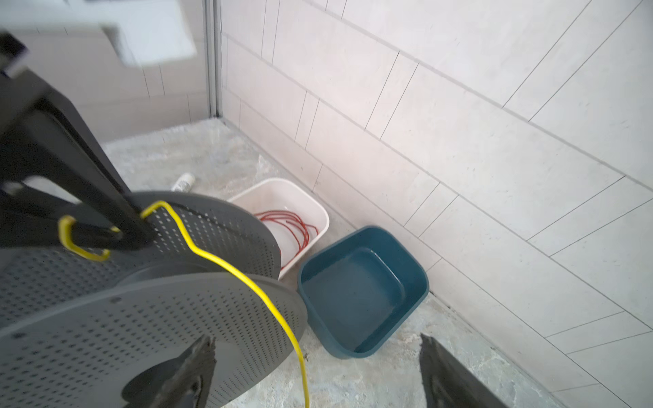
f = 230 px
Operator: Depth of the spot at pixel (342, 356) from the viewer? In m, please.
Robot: 0.325 m from the camera.
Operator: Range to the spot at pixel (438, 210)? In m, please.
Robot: About 0.447 m.
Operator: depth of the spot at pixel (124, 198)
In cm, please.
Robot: Estimated at 13.3 cm.
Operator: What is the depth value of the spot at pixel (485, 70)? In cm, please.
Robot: I'd estimate 32.1 cm.
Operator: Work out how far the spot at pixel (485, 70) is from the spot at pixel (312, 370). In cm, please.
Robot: Approximately 47.6 cm.
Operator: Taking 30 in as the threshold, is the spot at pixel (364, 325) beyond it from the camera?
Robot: no
